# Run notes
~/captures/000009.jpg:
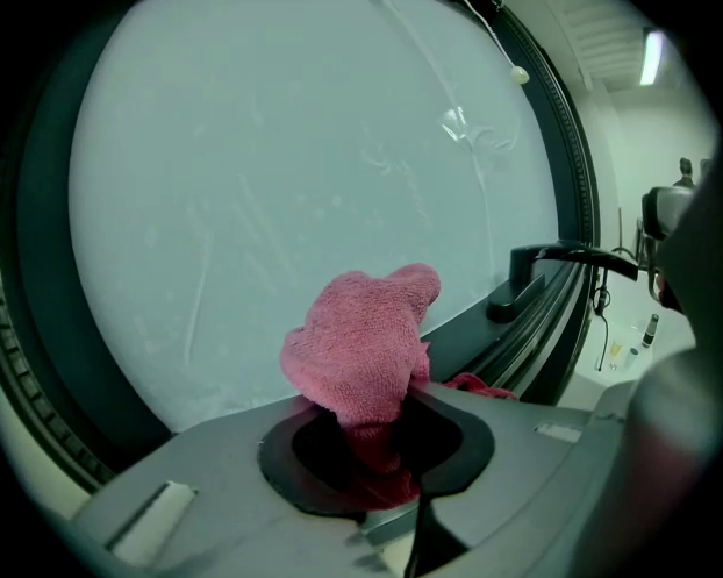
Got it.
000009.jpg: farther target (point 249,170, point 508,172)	point 508,172
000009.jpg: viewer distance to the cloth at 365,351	7.1 centimeters
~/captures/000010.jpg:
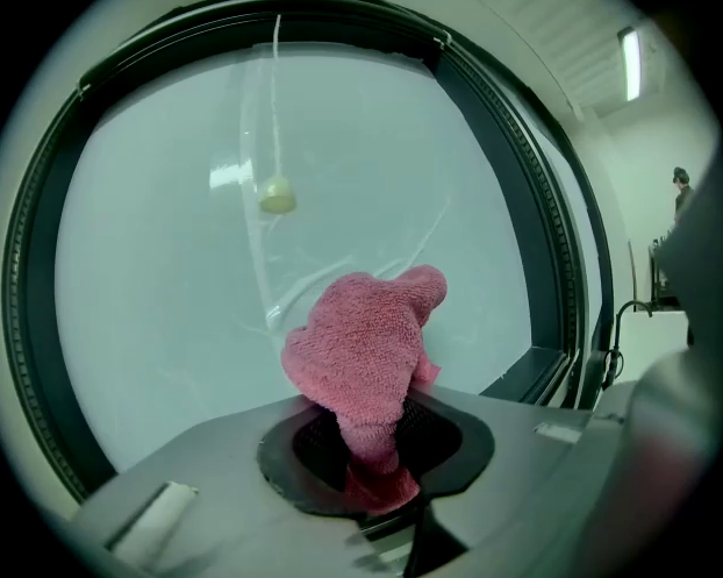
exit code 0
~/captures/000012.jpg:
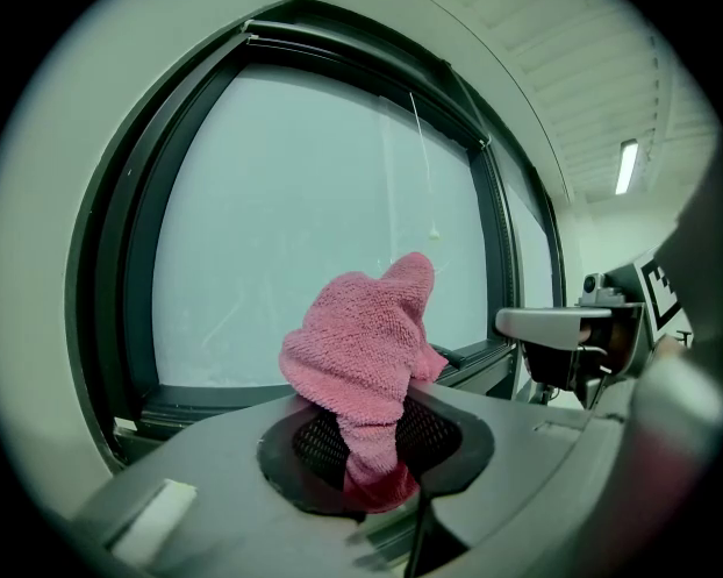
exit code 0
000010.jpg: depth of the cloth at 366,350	7.2 centimeters
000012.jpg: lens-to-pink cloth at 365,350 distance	7.0 centimeters
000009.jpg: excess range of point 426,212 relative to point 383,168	2.1 centimeters
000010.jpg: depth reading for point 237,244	12.5 centimeters
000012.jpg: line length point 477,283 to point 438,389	50.7 centimeters
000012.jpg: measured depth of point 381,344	7.3 centimeters
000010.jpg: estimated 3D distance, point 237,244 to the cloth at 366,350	13.3 centimeters
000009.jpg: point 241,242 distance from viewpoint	9.6 centimeters
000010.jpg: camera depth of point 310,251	14.2 centimeters
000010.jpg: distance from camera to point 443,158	19.1 centimeters
